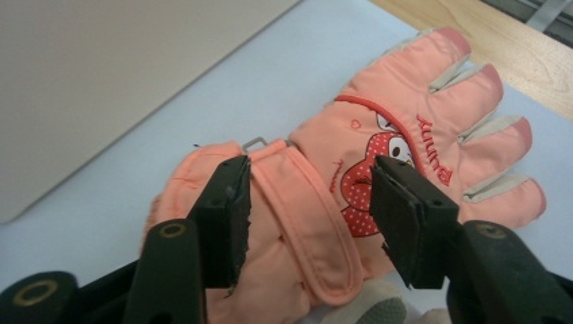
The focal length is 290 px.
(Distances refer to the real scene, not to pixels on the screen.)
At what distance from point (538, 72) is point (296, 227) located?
0.27m

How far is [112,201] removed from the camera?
0.537 feet

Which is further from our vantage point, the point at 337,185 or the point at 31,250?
the point at 31,250

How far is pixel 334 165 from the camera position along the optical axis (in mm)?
120

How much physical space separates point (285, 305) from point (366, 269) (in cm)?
3.7

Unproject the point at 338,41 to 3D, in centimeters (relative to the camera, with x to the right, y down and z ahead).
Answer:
(3.9, -9.1, 22.0)

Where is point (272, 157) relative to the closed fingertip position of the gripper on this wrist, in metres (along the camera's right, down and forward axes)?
(-0.014, -0.008, 0.002)

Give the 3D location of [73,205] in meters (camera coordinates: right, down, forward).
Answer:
(-0.118, 0.025, 0.162)

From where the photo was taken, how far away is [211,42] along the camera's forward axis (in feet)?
0.63

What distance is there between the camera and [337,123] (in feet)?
0.44

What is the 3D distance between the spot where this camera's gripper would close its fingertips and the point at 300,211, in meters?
0.01

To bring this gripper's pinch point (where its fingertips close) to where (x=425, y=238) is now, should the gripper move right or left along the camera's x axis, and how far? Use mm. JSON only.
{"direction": "right", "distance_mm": 24}

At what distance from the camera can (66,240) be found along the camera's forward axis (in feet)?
0.51

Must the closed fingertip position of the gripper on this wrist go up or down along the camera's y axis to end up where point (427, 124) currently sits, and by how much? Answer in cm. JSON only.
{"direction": "up", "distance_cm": 2.5}

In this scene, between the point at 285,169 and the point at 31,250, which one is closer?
the point at 285,169

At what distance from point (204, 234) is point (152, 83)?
13.5 cm

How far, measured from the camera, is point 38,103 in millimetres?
130

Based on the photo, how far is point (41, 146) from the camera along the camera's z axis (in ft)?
0.47

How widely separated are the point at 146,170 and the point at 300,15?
0.533ft

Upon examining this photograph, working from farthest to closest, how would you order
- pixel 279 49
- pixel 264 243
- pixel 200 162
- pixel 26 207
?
pixel 279 49 > pixel 26 207 > pixel 200 162 > pixel 264 243

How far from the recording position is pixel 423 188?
7.7 centimetres

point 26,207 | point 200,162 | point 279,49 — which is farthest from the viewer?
point 279,49

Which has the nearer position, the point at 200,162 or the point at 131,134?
the point at 200,162

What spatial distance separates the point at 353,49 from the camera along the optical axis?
0.22m

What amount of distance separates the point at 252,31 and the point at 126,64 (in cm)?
9.6

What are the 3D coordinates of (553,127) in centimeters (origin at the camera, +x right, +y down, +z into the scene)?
(17.9, -2.3, 19.5)

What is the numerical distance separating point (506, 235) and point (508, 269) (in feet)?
0.04
